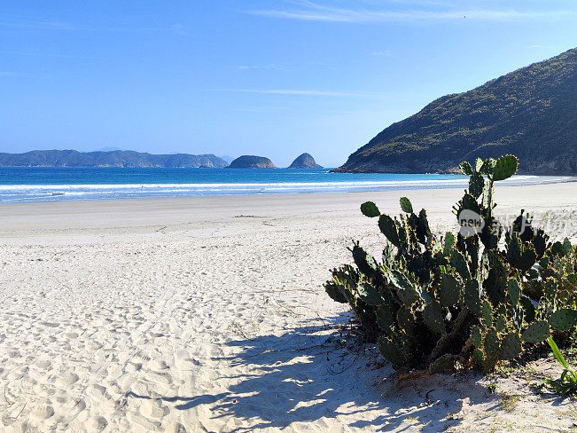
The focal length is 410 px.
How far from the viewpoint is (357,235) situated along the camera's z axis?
35.5ft

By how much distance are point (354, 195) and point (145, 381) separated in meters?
25.5

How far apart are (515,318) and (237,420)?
2.23 metres

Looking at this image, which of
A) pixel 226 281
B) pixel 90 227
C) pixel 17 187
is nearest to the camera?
pixel 226 281

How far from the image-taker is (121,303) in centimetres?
589

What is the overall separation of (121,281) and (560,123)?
267 feet

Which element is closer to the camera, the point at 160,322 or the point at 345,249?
the point at 160,322

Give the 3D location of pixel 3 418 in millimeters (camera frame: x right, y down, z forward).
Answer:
(-2196, 1560, 3235)

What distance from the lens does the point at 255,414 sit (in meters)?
3.19

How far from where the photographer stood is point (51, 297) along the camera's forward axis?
20.6 feet

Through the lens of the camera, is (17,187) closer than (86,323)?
No

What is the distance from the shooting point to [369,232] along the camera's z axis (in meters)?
11.2

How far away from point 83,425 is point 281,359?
1.77 meters

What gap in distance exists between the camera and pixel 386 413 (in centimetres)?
300

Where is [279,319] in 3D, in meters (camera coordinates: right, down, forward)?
(-0.11, 1.30, 5.18)

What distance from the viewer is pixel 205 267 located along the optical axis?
7.99 metres

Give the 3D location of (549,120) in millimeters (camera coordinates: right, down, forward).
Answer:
(46311, -17037, 72384)

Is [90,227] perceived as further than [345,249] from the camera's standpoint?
Yes

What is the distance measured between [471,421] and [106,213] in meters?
18.2

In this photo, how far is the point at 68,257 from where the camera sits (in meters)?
9.11

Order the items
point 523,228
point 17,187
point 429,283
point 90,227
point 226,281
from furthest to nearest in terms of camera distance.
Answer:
point 17,187, point 90,227, point 226,281, point 523,228, point 429,283

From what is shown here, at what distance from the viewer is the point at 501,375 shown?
3087 millimetres

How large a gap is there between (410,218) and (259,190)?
102 feet
